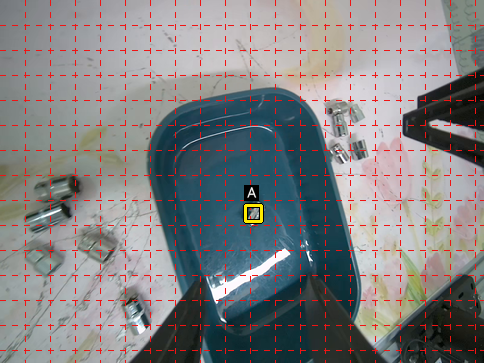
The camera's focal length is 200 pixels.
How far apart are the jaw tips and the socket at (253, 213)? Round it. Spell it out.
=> fourteen centimetres
